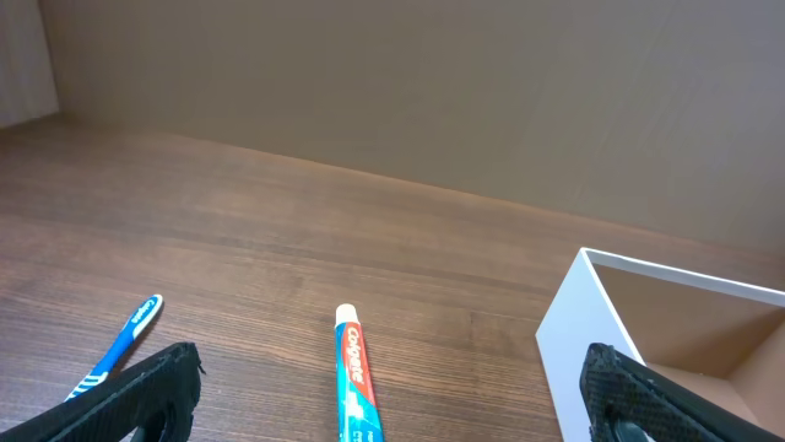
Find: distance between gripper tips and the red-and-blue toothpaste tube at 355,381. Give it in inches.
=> 8 in
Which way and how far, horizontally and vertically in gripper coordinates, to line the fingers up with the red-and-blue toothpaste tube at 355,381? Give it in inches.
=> 1 in to the left; 6 in down
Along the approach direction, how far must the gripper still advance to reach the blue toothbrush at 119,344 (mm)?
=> 134 mm
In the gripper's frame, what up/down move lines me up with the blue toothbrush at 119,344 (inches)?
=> 5 in down
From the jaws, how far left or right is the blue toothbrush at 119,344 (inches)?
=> 7 in to the left
